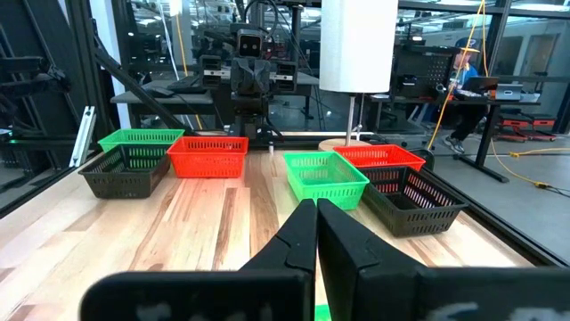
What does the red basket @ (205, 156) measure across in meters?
0.141 m
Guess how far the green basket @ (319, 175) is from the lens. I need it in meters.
0.554 m
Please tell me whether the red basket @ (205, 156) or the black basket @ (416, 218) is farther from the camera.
the red basket
